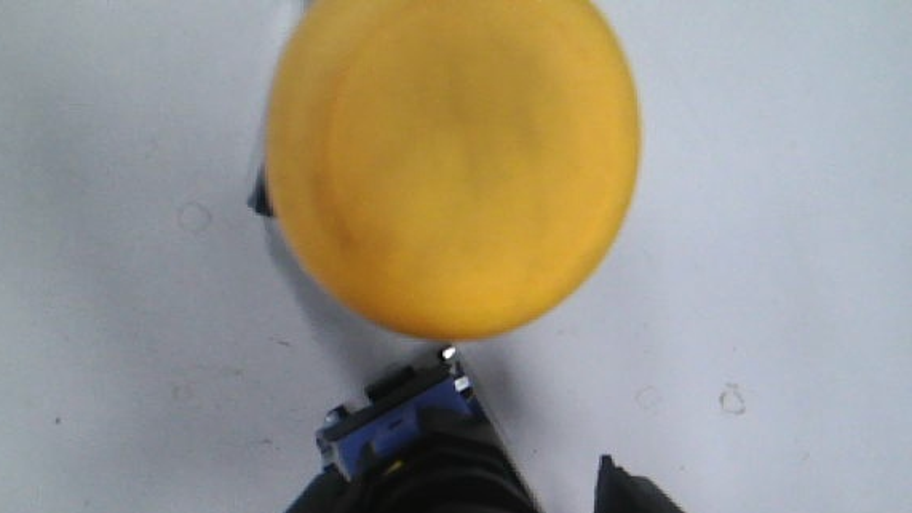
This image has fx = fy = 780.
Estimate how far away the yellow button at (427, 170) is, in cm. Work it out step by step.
Real size ≈ 3.7 cm
Endpoints: (267, 170), (636, 170)
Size in the image = 636 - 267 = 369 px
Distance = focal length · real size / size in the image = 780 · 3.7 / 369 = 7.8 cm
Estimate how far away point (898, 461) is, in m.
0.21
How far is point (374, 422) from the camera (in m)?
0.14
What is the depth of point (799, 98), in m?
0.17
